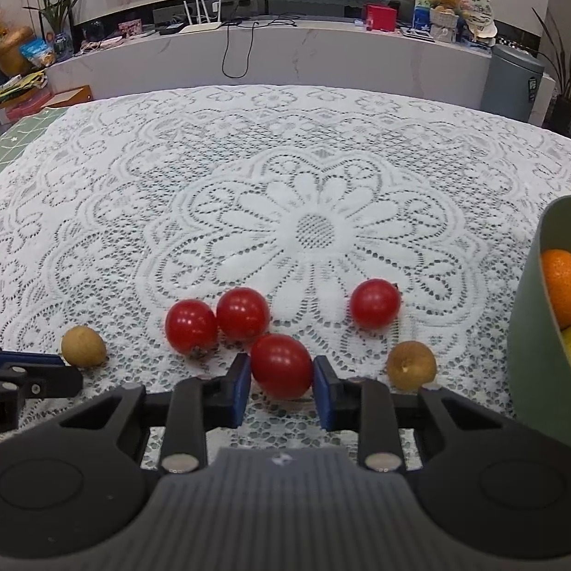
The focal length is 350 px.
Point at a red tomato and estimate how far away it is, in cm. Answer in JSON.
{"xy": [282, 365], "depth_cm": 13.8}
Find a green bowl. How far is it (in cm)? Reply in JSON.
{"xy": [533, 322], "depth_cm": 12.3}
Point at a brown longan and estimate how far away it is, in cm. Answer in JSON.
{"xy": [410, 365], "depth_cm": 16.3}
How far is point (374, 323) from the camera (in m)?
0.19
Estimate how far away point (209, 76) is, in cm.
147.2
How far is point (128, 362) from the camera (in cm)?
18.9
